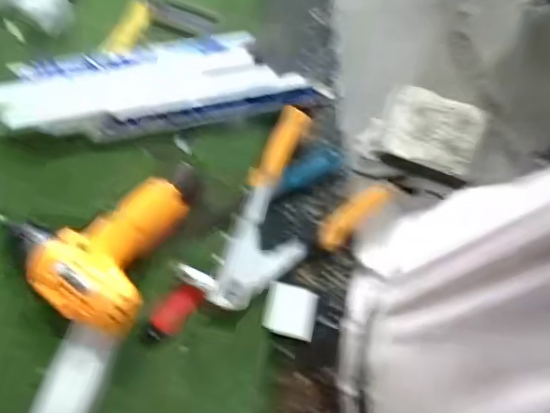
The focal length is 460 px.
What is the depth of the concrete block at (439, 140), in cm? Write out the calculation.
Endpoints: (382, 119), (477, 151)
True span ≈ 34.5 cm
Apparent span = √((477 − 382)² + (151 − 119)²) = 100 px
Distance = focal length × true span ÷ apparent span = 460 × 34.5 ÷ 100 = 158.7 cm
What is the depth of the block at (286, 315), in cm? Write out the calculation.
Endpoints: (265, 304), (316, 316)
True span ≈ 5.8 cm
Apparent span = √((316 − 265)² + (316 − 304)²) = 52 px
Distance = focal length × true span ÷ apparent span = 460 × 5.8 ÷ 52 = 51.3 cm
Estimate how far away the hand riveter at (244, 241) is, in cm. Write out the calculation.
Endpoints: (312, 120), (181, 273)
True span ≈ 23.5 cm
Apparent span = √((312 − 181)² + (273 − 120)²) = 201 px
Distance = focal length × true span ÷ apparent span = 460 × 23.5 ÷ 201 = 53.8 cm
